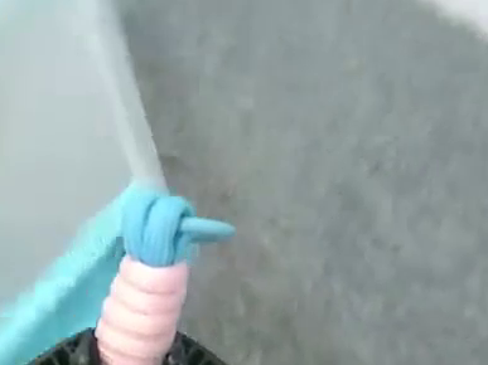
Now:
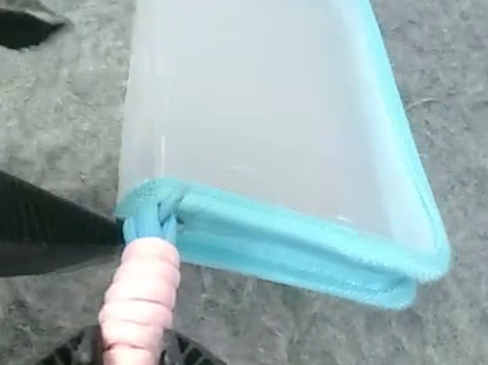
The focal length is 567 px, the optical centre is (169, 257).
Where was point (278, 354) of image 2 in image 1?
hidden
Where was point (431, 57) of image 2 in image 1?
[167, 30]
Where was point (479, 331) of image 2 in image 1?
[285, 242]
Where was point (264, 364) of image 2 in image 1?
hidden
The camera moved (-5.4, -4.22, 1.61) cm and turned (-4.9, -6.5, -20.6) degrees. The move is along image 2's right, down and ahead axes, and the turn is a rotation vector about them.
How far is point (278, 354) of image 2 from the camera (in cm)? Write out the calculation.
Same point in image 1: hidden, so can't triangulate
Estimated depth ~ 26.7 cm
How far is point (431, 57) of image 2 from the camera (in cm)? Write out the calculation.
Same point in image 1: (167, 30)
Lens distortion: small
With the camera's turn undone = (167, 30) rotated by (4.9, 6.5, 20.6) degrees = (325, -5)
Disparity in x = 325 - 431 = -106 px
Pixels from centre = 325 - 169 = 156 px
Depth = (focal length * move right - pixels from centre * move ahead) / disparity = (567 * (-5.4) - 156 * 1.61) / (-106) = (-3061.8 - 251.16) / (-106) = -3312.96 / (-106) = 31.3 cm
